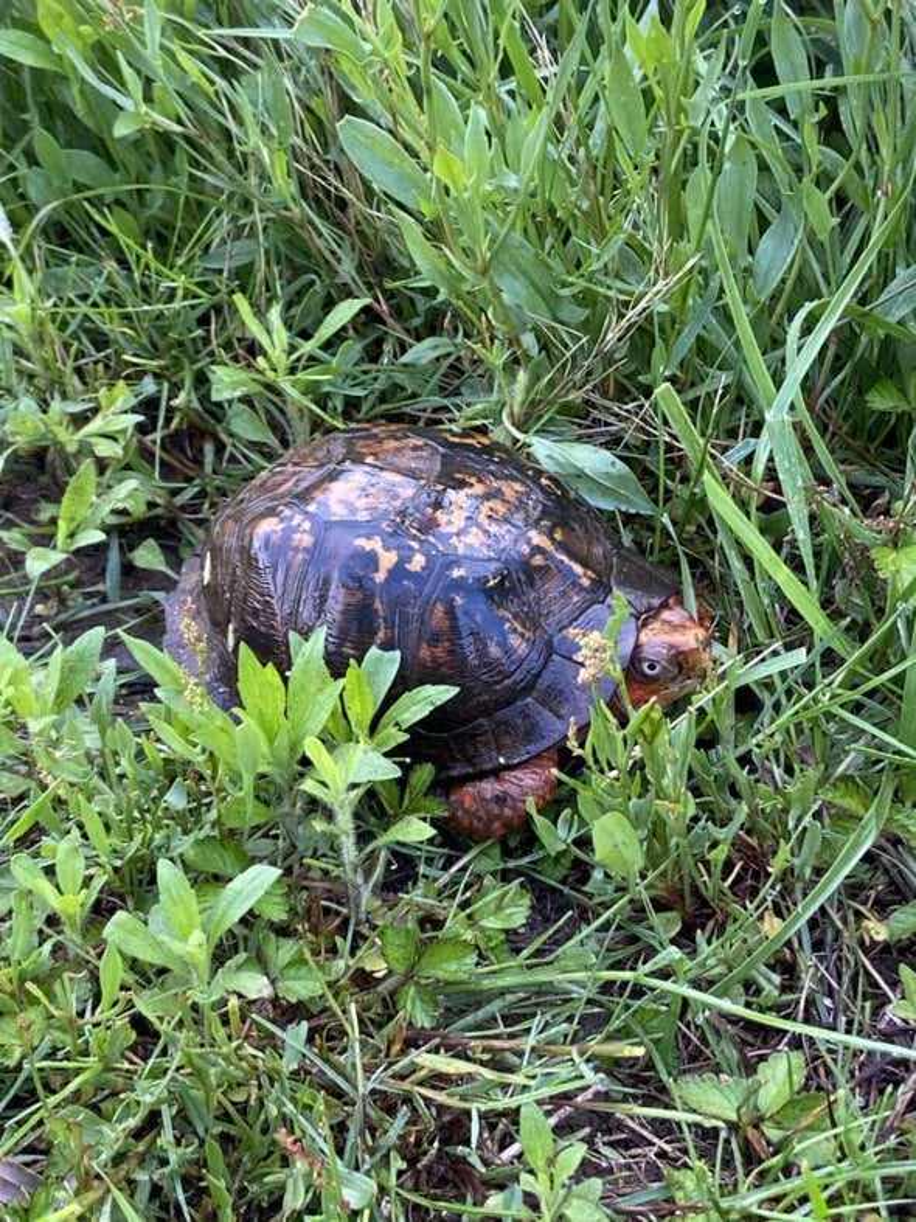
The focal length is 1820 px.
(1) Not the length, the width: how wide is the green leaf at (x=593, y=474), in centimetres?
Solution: 1.6 centimetres.
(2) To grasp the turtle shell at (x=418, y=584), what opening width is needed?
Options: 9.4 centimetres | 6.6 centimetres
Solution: 9.4 centimetres
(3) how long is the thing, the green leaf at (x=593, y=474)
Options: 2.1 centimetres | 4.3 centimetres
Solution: 4.3 centimetres
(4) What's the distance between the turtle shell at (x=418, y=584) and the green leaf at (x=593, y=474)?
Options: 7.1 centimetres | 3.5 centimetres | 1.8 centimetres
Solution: 7.1 centimetres
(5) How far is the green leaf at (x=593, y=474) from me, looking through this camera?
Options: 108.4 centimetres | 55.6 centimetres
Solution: 55.6 centimetres
